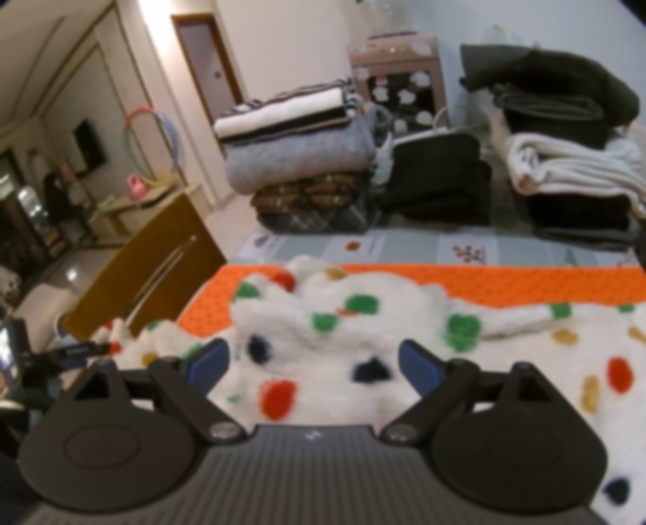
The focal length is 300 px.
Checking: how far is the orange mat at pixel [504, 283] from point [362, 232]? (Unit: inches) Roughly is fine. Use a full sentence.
The orange mat at pixel [504, 283] and point [362, 232] sit about 11 in from each other.

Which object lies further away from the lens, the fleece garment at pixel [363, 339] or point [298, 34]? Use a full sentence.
Measured from the camera, the farther of the fleece garment at pixel [363, 339] and point [298, 34] is point [298, 34].

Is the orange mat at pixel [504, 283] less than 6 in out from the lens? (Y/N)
N

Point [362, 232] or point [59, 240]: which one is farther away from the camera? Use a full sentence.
Between point [362, 232] and point [59, 240], the object deeper in the scene is point [59, 240].

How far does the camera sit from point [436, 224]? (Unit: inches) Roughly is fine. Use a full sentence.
In this image, the depth of point [436, 224] is roughly 20 in.

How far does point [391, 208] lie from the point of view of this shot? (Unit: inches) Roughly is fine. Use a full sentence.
Point [391, 208] appears at a camera distance of 19 in.

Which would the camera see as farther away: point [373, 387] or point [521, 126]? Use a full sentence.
In this photo, of point [373, 387] and point [521, 126], the more distant one is point [521, 126].

